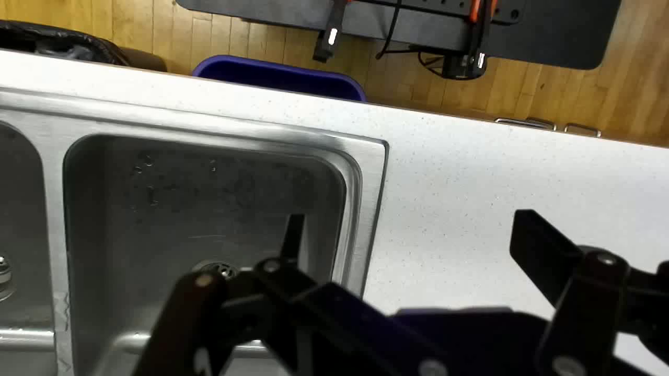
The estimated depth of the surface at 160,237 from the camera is 639 mm.
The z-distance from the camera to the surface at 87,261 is 571 mm.
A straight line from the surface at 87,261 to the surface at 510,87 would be 1461 mm long.
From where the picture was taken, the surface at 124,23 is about 1277 mm away.
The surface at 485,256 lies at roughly 584 mm from the camera.
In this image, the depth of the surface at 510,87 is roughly 1471 mm.
